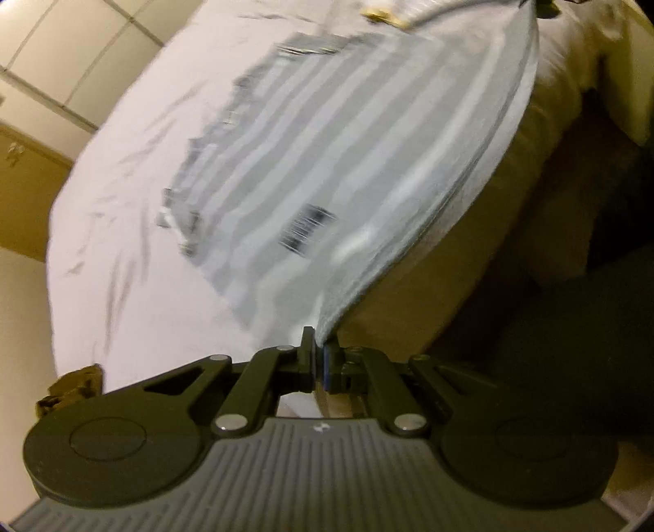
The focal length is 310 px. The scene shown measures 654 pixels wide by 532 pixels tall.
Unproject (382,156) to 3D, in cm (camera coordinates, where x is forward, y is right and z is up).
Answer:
(32.4, 6.6, 11.9)

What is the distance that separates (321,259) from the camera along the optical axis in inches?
12.57

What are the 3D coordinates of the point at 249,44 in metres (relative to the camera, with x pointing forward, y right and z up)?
(0.588, -0.178, 0.528)

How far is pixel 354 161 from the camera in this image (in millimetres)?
340

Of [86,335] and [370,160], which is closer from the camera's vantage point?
[370,160]

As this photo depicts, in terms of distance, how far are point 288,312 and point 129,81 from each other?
1912mm

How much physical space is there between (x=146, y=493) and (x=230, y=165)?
48.4cm

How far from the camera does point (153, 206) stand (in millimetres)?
549

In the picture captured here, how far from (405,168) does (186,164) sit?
431mm

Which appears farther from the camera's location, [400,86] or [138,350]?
[138,350]

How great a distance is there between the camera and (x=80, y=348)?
558 mm

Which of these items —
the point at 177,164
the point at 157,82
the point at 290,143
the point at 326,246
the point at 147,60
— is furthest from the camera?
the point at 147,60

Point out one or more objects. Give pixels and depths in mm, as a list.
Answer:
- grey striped T-shirt [348, 164]: 342 mm
- bed [135, 229]: 557 mm

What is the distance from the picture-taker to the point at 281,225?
0.359 meters

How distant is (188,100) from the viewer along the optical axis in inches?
24.87

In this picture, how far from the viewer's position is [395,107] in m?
0.338

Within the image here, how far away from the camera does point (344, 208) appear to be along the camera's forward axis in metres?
0.326

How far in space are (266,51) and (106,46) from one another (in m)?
1.546
